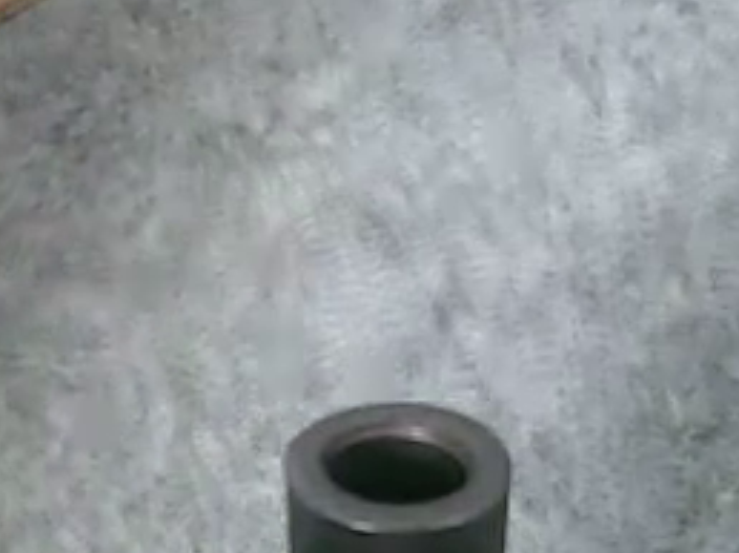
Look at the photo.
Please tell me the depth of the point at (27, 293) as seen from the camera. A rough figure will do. Estimated at 281 millimeters.
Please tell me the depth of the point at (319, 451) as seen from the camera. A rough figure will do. Estimated at 116 millimeters.
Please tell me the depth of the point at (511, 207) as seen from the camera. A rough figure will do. Estimated at 253 millimeters.
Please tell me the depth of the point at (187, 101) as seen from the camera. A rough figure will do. Estimated at 289 millimeters.
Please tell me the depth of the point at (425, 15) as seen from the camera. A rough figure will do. Estimated at 279 millimeters.
